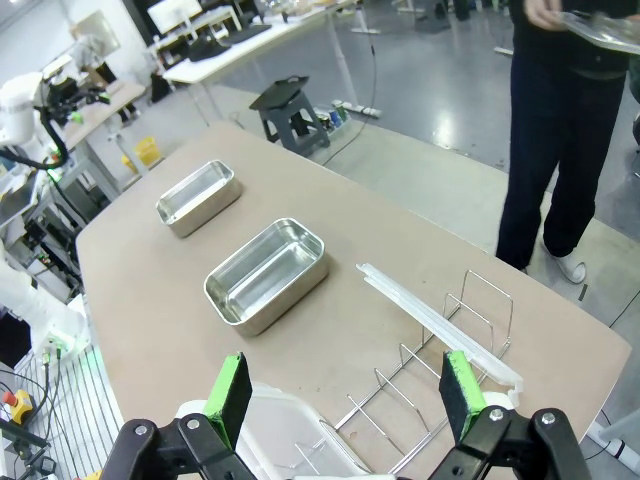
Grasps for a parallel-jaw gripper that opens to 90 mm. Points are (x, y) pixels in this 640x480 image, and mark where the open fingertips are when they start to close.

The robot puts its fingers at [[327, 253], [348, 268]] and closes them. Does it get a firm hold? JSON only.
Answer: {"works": false, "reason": "finger_hits_object"}

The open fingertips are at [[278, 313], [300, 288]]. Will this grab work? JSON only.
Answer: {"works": false, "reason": "too_narrow"}

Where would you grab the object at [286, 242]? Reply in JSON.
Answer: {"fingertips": [[303, 256], [330, 236]]}

